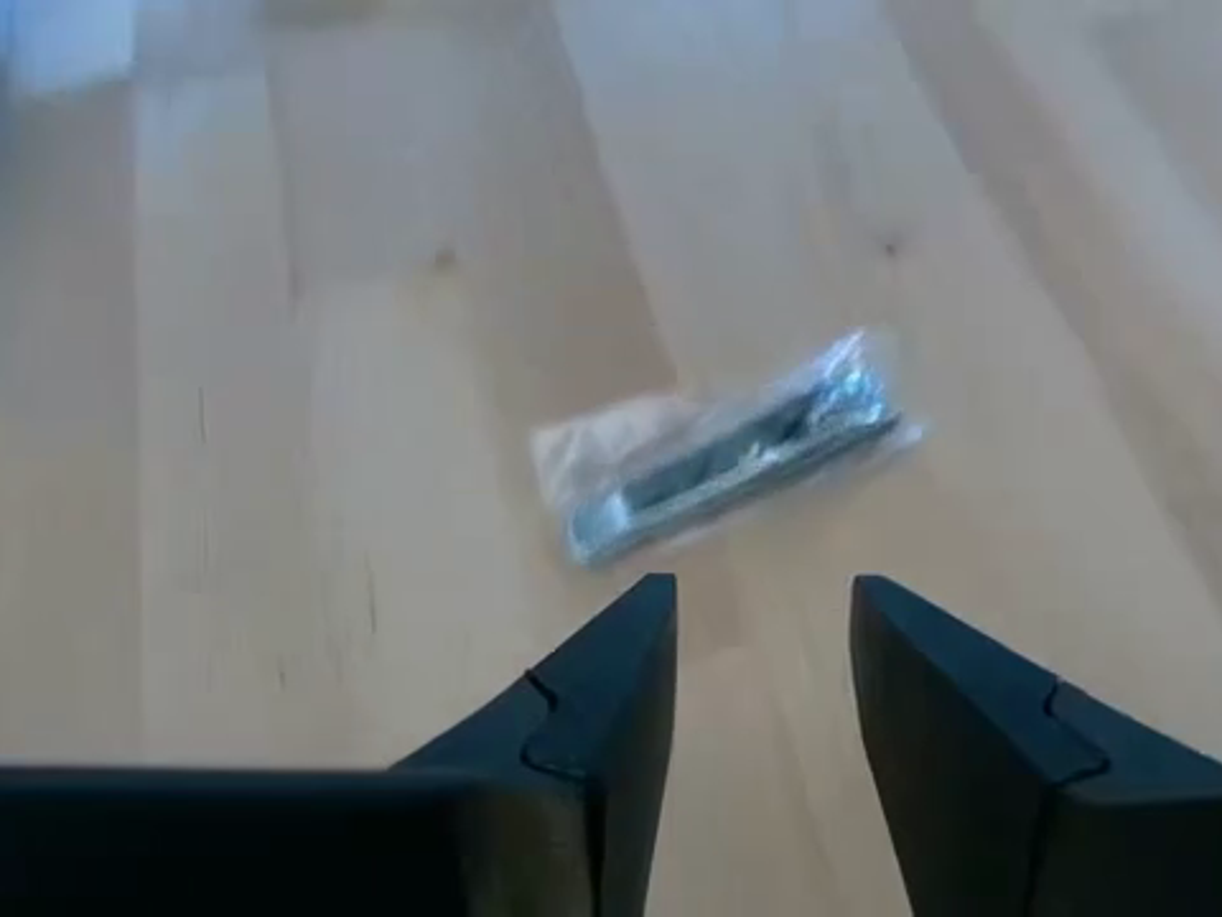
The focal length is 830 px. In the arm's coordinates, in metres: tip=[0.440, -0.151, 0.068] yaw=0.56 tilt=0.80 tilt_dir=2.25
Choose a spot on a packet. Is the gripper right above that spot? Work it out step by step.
Packet: at (729, 459)
Going straight down, the gripper lands at: (774, 700)
Error right in the picture ≈ -0.008 m
Error up in the picture ≈ 0.052 m
Picture right, in the arm's axes = (cos(yaw), sin(yaw)) = (cos(0.56), sin(0.56)) = (0.847, 0.531)
Picture up, in the arm's axes = (-sin(yaw), cos(yaw)) = (-0.531, 0.847)
Move = error right × picture right + error up × picture up = -0.008 × (0.847, 0.531) + 0.052 × (-0.531, 0.847) = (-0.034, 0.040) m
Target = tip + move = (0.440, -0.151) + (-0.034, 0.040) = (0.406, -0.111) m
Length of the move = √((-0.034)² + 0.040²) = 0.052 m
Lined up (within 0.02 m)? 0.052 ≥ 0.02, so no
